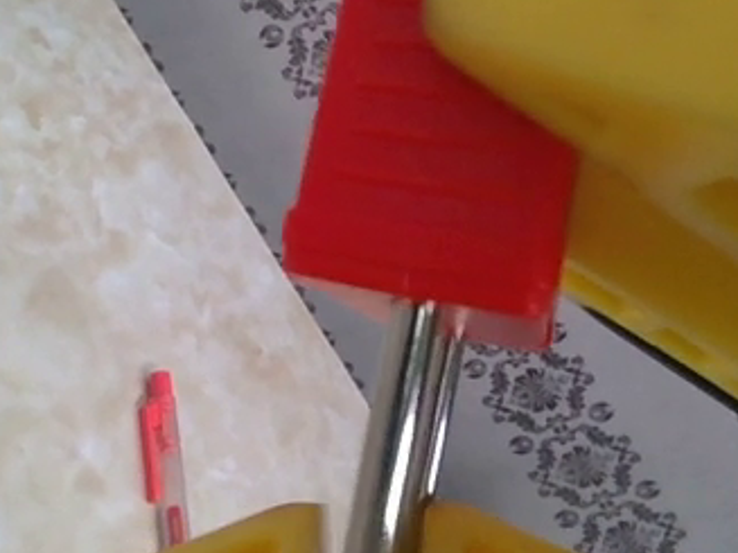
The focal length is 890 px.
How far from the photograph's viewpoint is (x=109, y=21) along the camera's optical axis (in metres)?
0.457

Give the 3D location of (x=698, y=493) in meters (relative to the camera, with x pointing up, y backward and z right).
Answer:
(-0.133, -0.556, 0.203)

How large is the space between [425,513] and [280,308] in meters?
0.401

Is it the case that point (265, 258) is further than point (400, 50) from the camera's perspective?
Yes

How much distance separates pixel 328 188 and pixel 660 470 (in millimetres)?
539

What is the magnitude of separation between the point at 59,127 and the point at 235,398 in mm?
146

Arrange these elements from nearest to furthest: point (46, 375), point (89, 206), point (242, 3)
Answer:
point (46, 375), point (89, 206), point (242, 3)

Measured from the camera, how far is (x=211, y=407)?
1.301ft

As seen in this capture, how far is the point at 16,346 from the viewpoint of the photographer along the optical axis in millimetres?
316

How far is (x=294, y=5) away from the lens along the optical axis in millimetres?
508

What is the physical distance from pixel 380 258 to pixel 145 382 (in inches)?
12.52

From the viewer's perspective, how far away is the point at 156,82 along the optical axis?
47.2cm

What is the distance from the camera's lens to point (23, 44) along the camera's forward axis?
39.0 cm

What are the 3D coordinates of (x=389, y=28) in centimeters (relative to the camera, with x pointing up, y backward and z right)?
(1.9, -6.6, 0.2)

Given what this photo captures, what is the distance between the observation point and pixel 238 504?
1.260 feet

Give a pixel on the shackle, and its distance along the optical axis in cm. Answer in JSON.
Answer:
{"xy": [407, 400], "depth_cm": 7.8}

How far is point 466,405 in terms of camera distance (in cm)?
57.1

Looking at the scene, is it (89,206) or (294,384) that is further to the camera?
(294,384)
